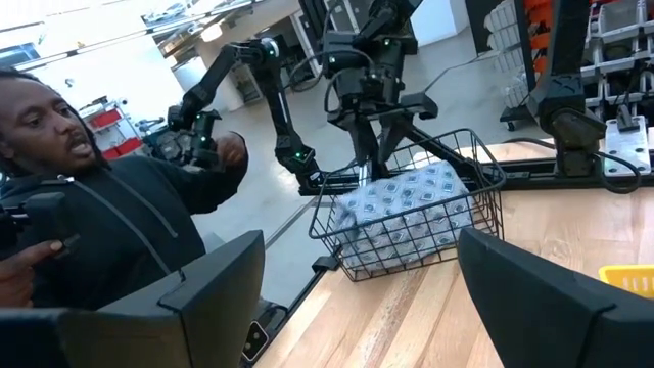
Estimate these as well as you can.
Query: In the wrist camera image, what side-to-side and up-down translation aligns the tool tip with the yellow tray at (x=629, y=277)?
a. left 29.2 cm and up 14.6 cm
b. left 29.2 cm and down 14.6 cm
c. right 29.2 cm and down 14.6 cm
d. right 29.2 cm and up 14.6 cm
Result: c.
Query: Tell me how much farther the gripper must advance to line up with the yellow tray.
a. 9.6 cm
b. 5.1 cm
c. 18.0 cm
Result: c.
